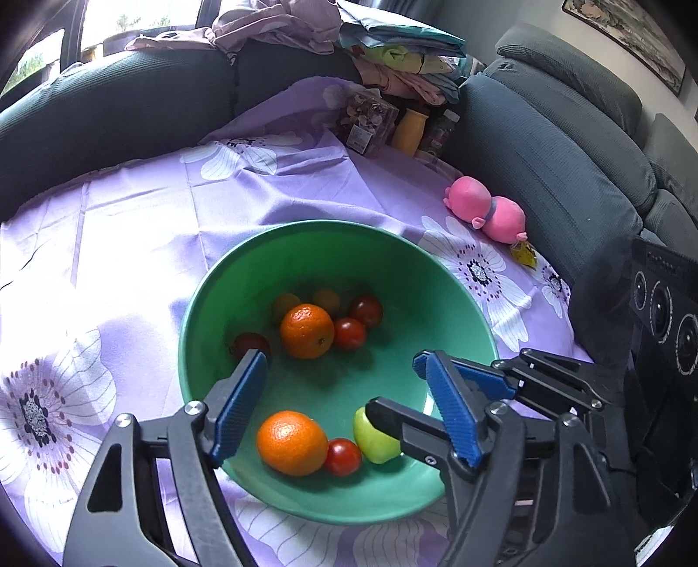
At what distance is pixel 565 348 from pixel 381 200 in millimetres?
419

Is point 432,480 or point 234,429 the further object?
point 432,480

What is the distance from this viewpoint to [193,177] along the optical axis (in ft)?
0.99

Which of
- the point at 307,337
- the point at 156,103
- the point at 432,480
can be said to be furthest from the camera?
the point at 156,103

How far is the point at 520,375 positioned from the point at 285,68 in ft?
1.90

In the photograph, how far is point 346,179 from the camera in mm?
374

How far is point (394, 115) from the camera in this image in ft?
1.47

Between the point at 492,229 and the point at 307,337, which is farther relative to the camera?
the point at 492,229

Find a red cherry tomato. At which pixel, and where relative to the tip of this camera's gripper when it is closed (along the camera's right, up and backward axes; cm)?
(349, 334), offset (0.0, -0.4, -7.8)

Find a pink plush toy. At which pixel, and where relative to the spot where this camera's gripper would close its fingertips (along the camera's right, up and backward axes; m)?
[484,209], offset (0.247, 0.173, -0.302)

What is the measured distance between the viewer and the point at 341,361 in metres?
0.21

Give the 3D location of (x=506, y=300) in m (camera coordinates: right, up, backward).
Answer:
(0.239, -0.023, -0.358)

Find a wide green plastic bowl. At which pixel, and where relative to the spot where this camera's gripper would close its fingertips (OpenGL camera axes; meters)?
[458, 305], offset (0.086, 0.018, -0.069)

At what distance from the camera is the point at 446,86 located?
52.7 cm

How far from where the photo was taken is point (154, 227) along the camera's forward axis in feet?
0.77

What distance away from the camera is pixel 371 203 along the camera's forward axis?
35.9 cm

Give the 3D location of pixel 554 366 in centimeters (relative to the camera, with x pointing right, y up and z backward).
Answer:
(11.7, -4.6, -11.4)

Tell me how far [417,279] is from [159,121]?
48.1 cm

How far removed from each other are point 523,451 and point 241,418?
97 millimetres

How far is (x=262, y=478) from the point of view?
109 mm

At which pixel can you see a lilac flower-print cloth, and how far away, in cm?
(144, 226), 23.3 cm
